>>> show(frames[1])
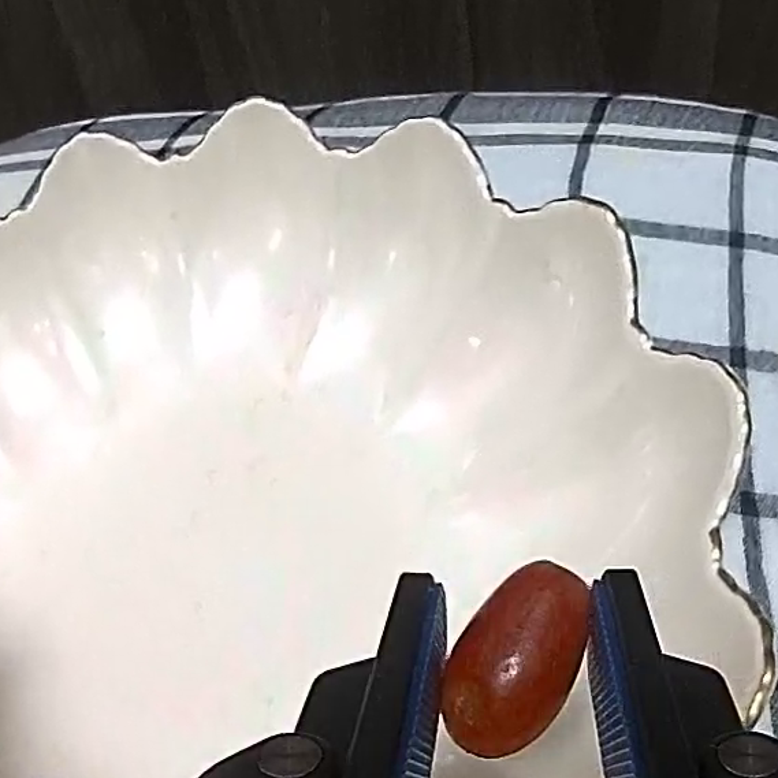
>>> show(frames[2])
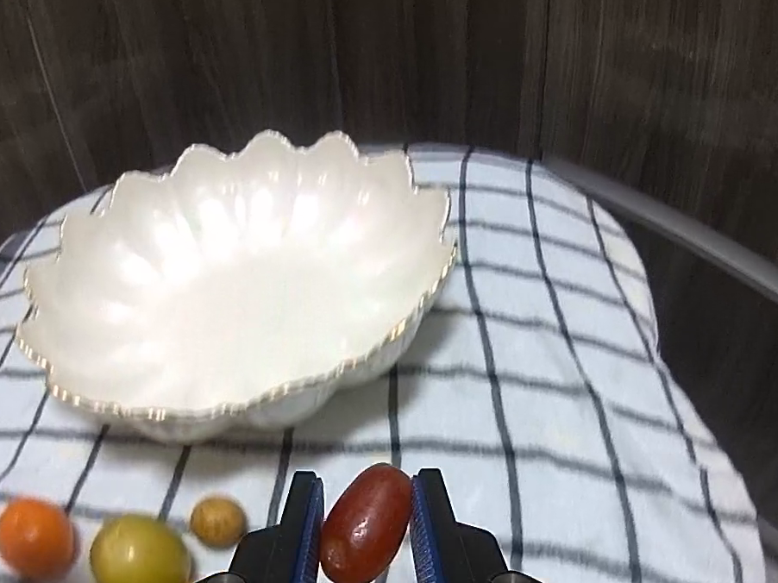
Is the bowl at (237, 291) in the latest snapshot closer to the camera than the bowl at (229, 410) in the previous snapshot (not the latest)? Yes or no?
no

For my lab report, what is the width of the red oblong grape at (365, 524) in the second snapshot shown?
roughly 1.7 cm

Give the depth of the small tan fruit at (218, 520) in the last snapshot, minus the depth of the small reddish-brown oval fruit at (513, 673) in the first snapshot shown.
12.6 cm

